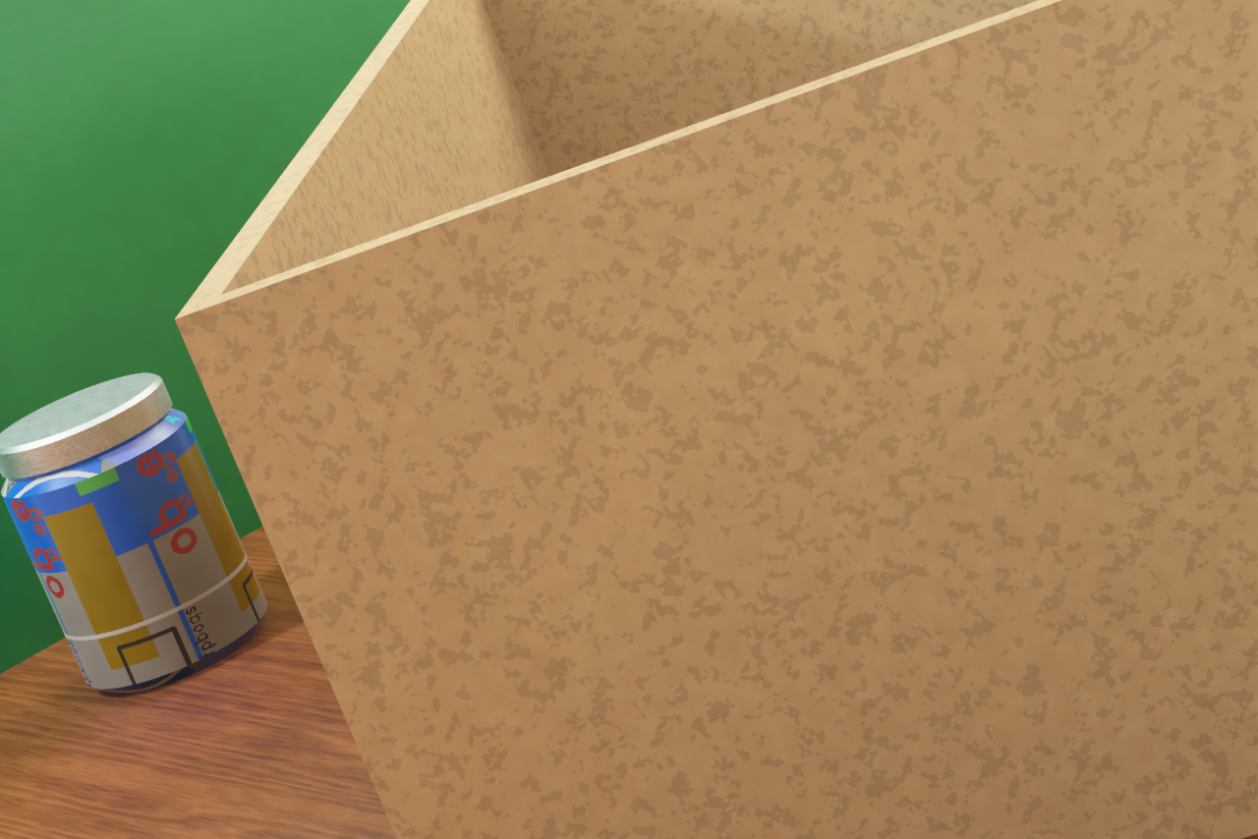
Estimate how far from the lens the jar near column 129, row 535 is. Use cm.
Somewhere near 127.8 centimetres.
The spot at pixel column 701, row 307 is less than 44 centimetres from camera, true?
No
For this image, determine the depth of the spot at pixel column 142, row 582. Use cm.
Depth: 128.2 centimetres.
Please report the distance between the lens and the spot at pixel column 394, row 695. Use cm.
82.0 centimetres.
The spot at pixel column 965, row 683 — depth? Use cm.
The camera is 81.0 centimetres from the spot at pixel column 965, row 683.
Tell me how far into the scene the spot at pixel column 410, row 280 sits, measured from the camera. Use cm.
Somewhere near 78.8 centimetres.
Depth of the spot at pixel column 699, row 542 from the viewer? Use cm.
80.3 centimetres.
